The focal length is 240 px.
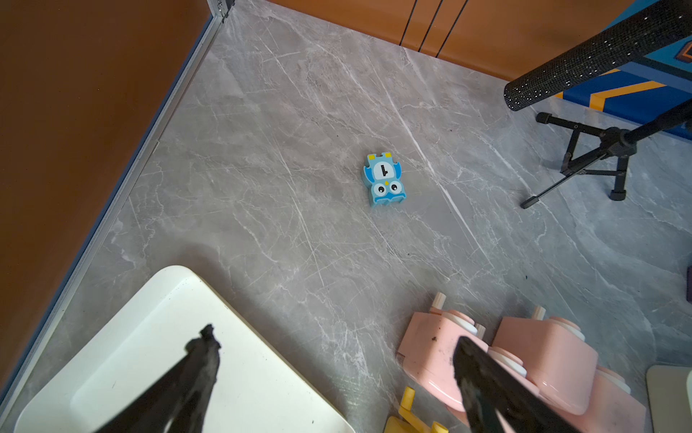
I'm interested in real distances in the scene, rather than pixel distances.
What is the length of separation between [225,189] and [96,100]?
0.605 feet

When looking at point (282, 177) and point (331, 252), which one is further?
point (282, 177)

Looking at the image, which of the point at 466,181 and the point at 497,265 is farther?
the point at 466,181

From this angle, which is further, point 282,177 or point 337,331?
point 282,177

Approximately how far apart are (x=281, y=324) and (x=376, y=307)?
0.386 feet

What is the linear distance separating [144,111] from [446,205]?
1.562 ft

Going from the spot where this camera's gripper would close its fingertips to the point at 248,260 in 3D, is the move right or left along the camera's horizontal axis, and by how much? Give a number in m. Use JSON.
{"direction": "left", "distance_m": 0.115}

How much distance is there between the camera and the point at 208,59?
1.256 feet

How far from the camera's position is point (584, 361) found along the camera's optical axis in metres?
0.24

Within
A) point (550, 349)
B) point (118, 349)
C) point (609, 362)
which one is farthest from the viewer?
point (609, 362)

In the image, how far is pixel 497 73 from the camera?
45.8 centimetres

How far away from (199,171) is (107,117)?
0.14 meters

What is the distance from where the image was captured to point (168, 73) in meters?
0.40

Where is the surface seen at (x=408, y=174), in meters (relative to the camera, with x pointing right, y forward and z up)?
(0.103, 0.364, 0.055)

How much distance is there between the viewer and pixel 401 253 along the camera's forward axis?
32.8cm

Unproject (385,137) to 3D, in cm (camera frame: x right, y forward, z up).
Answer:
(7.1, 37.7, 11.0)

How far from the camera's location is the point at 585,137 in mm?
423

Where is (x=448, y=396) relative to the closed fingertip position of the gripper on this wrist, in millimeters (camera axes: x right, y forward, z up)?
(98, 121, -103)

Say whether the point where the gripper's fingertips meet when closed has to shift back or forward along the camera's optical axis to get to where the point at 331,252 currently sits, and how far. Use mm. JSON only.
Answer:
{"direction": "forward", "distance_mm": 224}

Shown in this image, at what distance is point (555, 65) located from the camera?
290mm

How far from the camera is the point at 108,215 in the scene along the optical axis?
0.34m

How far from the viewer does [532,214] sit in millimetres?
368

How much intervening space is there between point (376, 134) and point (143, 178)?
32.9 centimetres

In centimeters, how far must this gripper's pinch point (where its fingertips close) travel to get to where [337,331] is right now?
21.5

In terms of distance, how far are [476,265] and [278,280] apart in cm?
26.9

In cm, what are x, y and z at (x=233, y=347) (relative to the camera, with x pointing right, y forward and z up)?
(-12.0, 27.5, -14.3)

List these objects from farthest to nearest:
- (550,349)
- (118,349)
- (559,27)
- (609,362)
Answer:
(559,27)
(609,362)
(118,349)
(550,349)
